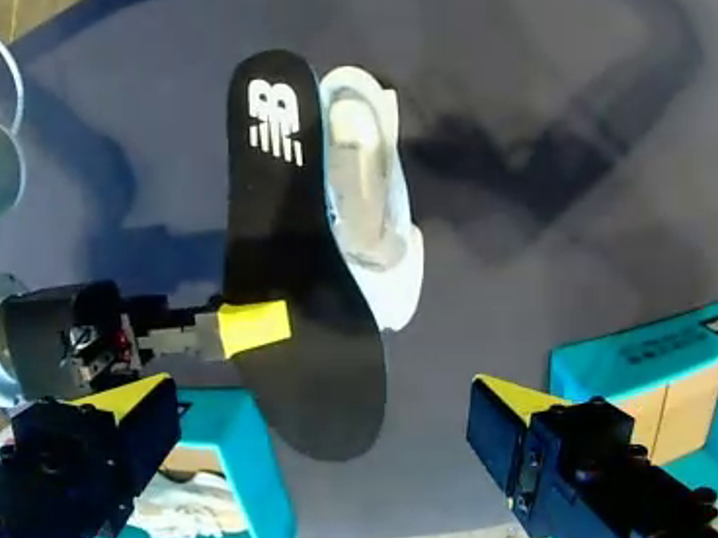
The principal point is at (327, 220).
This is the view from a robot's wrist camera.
<question>What are the camera-frame x, y, z coordinates of the shoe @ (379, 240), in centimetres? The axes are x right, y down, z forward.</question>
<answer>(5.1, 1.4, 39.2)</answer>
<question>Relative to the camera, where is the black insole? Axes are x right, y down, z forward; units are centimetres.</question>
<answer>(-0.4, 9.2, 22.9)</answer>
<question>Tell me the x, y and z of the white logo as seen from the camera, in centimetres, with x right, y down, z forward.</question>
<answer>(-3.2, -7.6, 24.1)</answer>
